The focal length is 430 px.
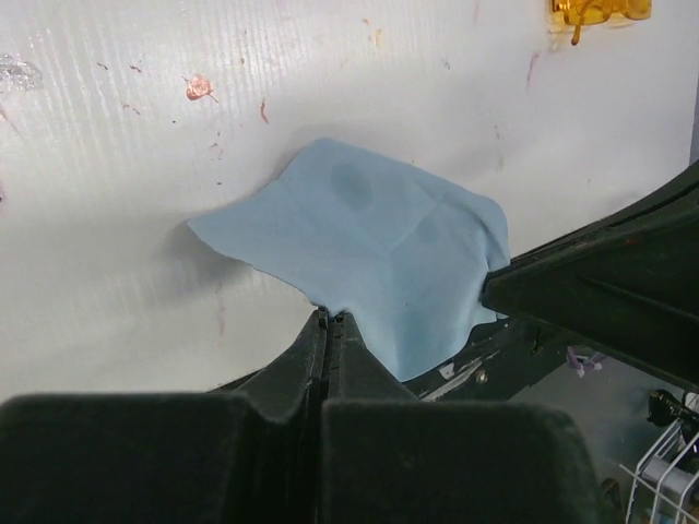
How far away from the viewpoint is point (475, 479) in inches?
1.18

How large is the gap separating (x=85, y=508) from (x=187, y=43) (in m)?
0.220

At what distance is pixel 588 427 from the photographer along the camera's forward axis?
1.716 feet

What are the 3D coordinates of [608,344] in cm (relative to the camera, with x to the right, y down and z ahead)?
(9.4, 2.8, 15.6)

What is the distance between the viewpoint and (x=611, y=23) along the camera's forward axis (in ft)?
1.305

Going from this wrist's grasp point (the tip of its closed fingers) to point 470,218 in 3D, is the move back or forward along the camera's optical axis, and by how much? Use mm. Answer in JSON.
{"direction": "forward", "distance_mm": 28}

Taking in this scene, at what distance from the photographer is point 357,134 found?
10.41 inches

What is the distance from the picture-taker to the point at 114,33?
18.5 cm

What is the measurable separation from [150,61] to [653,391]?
73.8cm

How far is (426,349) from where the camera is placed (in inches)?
6.74

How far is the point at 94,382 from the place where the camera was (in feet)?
0.675

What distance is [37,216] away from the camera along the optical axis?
0.595 feet

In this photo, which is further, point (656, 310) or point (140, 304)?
point (140, 304)

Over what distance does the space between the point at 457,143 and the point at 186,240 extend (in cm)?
20.3

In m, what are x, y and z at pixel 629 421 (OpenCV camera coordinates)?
(0.391, 0.218, 0.595)

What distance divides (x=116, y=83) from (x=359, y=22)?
141 millimetres

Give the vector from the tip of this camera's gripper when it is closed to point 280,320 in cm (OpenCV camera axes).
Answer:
(-3.7, 1.3, 10.9)

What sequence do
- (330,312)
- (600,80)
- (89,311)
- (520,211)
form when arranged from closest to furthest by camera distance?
(330,312), (89,311), (520,211), (600,80)

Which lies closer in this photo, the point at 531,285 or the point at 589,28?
the point at 531,285

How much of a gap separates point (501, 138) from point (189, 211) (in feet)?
0.817

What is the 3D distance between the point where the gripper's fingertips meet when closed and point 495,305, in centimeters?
6.7

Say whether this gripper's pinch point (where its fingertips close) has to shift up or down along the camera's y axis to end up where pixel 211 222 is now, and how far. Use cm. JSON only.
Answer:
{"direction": "up", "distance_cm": 4.2}

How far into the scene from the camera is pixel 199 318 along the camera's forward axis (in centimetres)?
23.0

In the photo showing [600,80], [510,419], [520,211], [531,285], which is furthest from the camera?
[600,80]

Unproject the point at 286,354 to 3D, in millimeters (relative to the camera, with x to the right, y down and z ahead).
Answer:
(-16, 21, 103)

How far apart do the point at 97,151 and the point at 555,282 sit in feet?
0.658

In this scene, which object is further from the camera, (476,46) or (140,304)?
(476,46)
